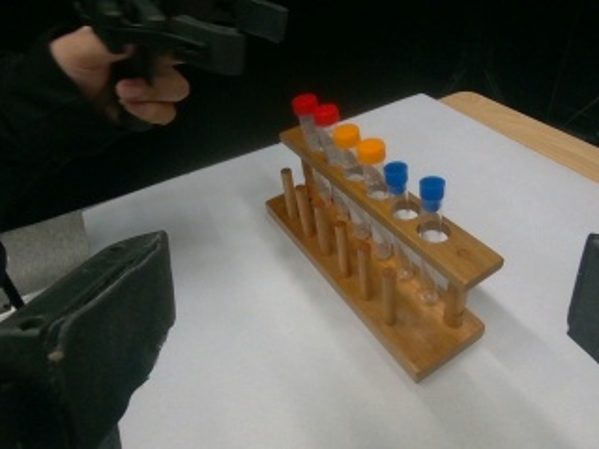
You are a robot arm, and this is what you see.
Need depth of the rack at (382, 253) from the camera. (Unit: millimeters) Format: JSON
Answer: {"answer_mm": 346}
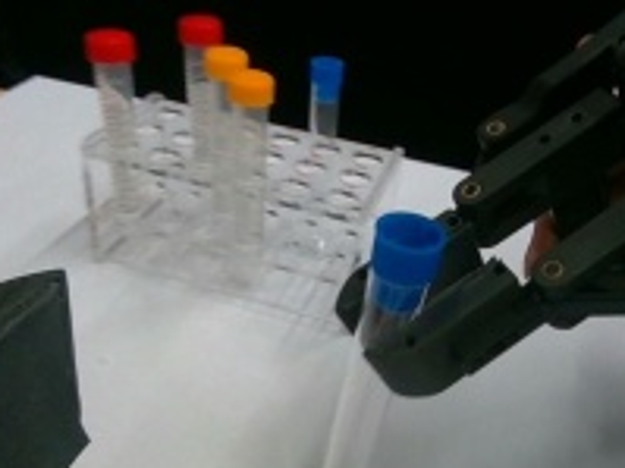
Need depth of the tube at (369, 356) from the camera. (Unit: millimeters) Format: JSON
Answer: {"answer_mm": 163}
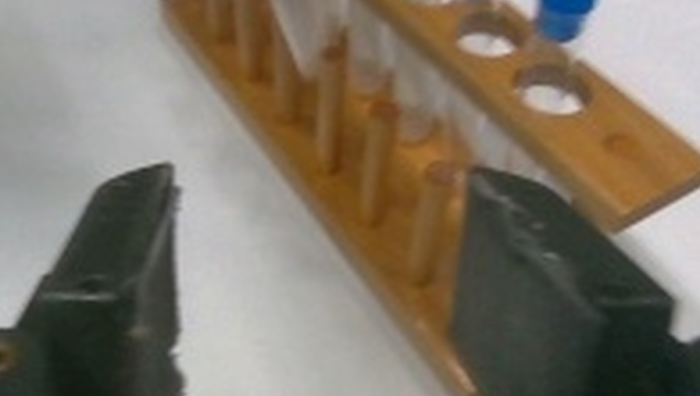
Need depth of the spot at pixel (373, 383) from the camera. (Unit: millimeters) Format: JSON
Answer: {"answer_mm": 267}
